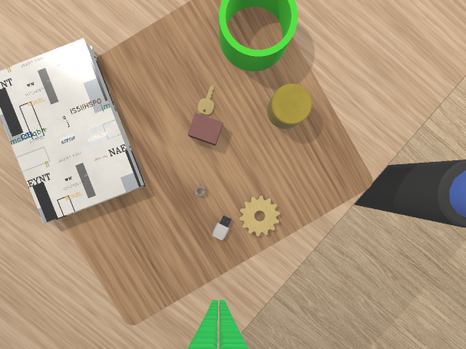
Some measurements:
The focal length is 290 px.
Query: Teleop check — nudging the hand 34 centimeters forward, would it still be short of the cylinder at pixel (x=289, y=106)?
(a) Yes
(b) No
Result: b
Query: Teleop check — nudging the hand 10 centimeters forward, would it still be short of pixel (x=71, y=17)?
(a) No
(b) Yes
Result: b
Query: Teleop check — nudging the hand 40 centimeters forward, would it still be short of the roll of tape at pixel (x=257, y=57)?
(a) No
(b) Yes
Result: a
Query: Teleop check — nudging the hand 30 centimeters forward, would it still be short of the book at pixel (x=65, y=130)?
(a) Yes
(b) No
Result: b
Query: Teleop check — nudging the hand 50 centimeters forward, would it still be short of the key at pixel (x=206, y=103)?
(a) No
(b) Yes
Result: a
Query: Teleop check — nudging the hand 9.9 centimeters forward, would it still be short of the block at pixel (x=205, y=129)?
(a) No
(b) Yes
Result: b
